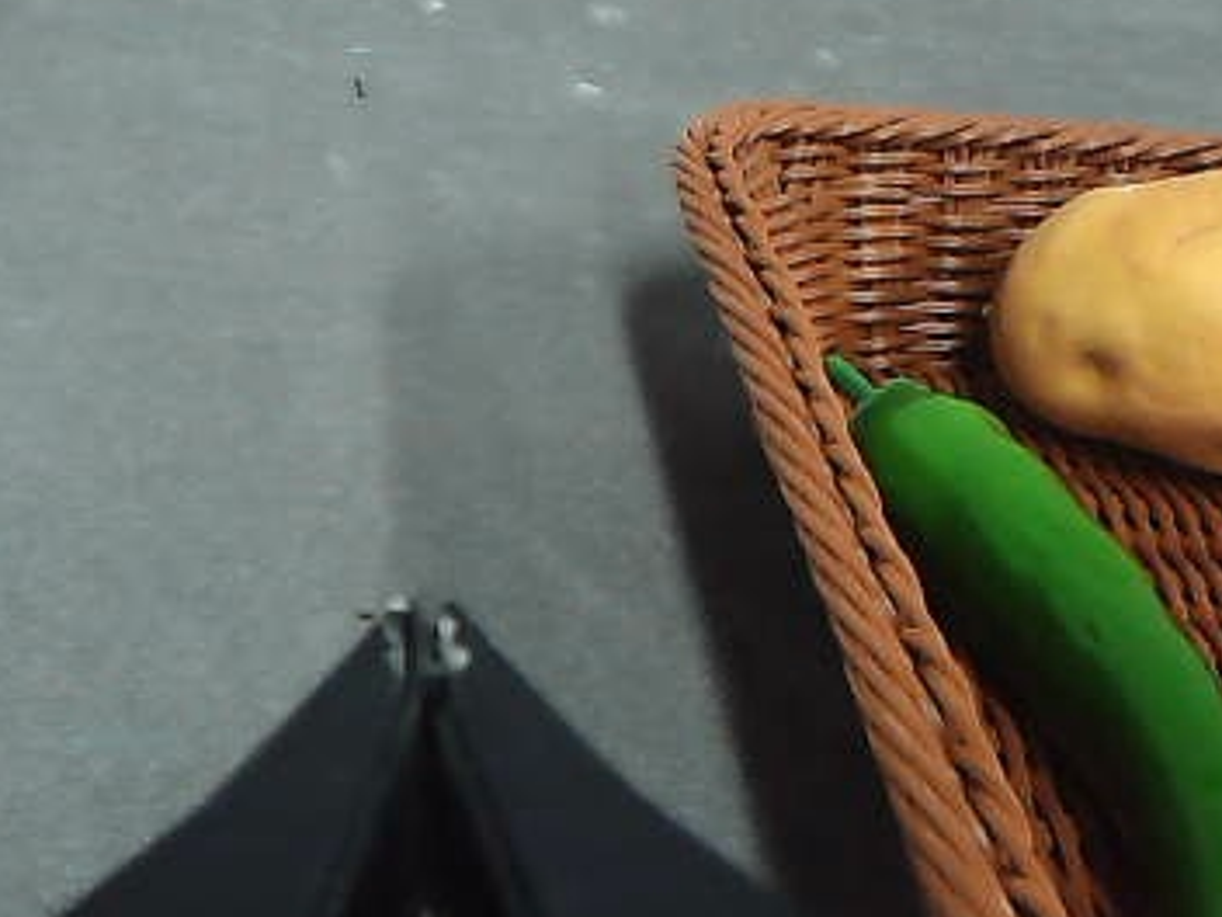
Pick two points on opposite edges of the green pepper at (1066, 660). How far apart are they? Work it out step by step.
Physical size ~ 3.1 cm
Opposite edges: (1008, 700), (1157, 598)
Apparent size = sqrt((1157 - 1008)**2 + (700 - 598)**2) = 181 px
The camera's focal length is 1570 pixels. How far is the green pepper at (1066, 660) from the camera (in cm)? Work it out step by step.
Distance = focal length * physical size / apparent size = 1570 * 3.1 / 181 = 26.9 cm
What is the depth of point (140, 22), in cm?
53.1
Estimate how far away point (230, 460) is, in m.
0.335
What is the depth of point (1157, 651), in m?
0.255
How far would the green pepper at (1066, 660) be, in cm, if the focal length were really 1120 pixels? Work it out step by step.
Distance = focal length * physical size / apparent size = 1120 * 3.1 / 181 = 19.2 cm
